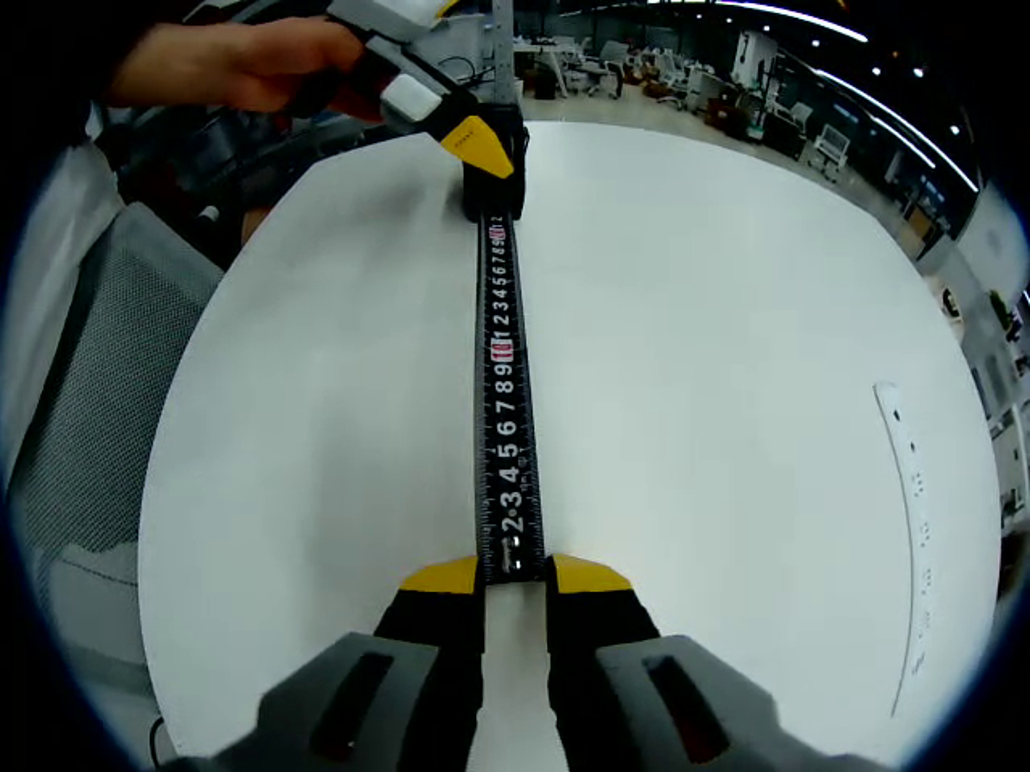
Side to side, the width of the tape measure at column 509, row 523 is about 2.4 cm.
